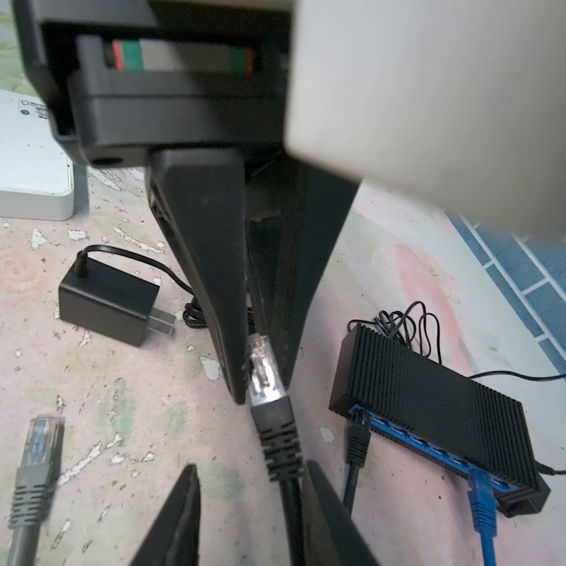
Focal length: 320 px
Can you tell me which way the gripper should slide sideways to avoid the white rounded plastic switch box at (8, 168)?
right
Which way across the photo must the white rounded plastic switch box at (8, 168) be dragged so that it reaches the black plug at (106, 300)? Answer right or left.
right
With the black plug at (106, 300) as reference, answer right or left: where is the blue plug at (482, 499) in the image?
right
